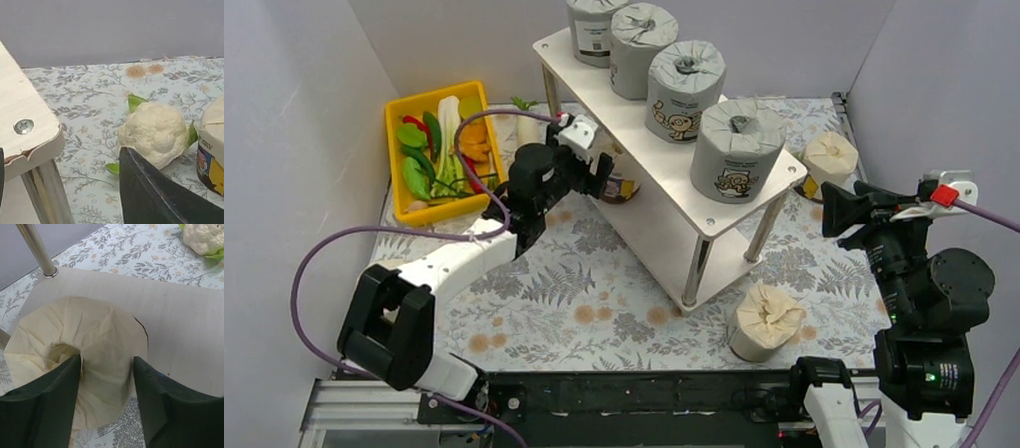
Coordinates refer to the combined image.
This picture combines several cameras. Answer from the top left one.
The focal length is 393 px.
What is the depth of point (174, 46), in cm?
78.6
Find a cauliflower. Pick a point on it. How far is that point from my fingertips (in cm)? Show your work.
Where the fingertips would meet: pixel (60, 157), depth: about 14.9 cm
Cauliflower: pixel (153, 132), depth: about 55.9 cm
Forward = object depth - fingertip depth = 55.9 - 14.9 = 41.0 cm
Right of the fingertips: about 12.9 cm
Down from the fingertips: about 1.6 cm
Total distance = sqrt(forward^2 + right^2 + down^2) = sqrt(41.0^2 + 12.9^2 + 1.6^2) = 43.0 cm
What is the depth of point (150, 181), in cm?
10.7
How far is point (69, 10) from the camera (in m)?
0.758
